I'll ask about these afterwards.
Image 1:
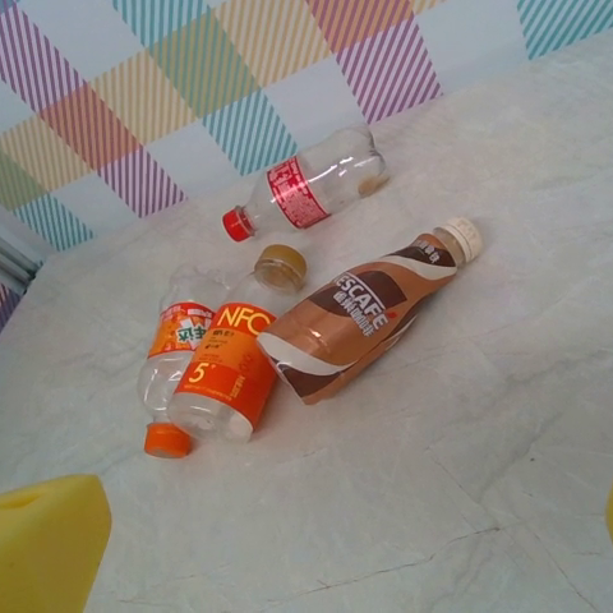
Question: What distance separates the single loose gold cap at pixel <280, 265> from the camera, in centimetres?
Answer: 40.0 cm.

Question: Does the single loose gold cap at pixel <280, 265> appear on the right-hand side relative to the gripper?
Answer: No.

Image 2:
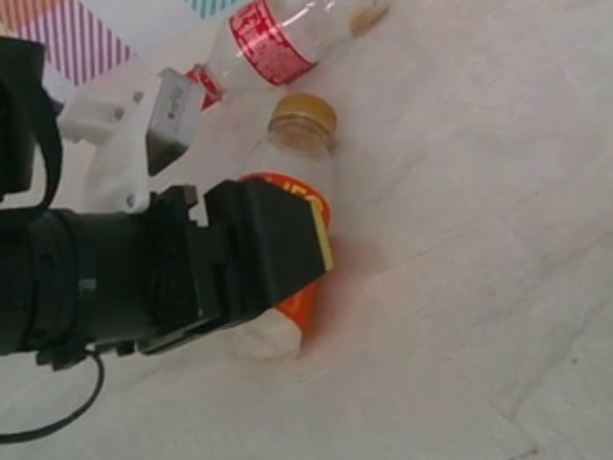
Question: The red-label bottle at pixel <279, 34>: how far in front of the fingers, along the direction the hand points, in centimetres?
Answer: 40.6 cm.

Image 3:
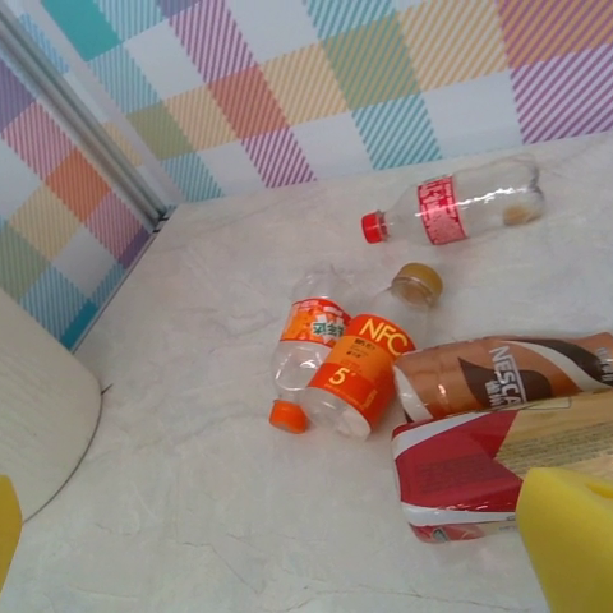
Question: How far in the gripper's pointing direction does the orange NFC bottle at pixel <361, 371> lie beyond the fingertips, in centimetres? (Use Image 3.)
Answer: 24.0 cm.

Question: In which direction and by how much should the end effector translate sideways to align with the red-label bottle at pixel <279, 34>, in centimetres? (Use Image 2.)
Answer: Left: 4.1 cm.

